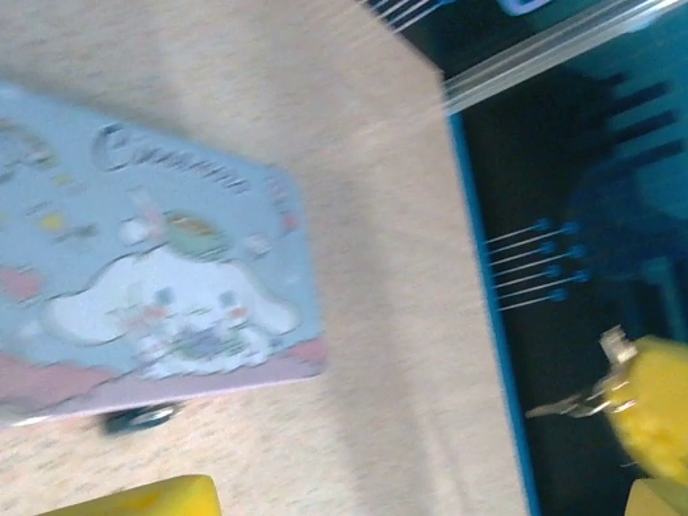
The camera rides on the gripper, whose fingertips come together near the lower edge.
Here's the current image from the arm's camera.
- sideways move to the tin box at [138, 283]: left 12.3 cm
- jaw tips to the tin box forward along the gripper's axis: 13.3 cm
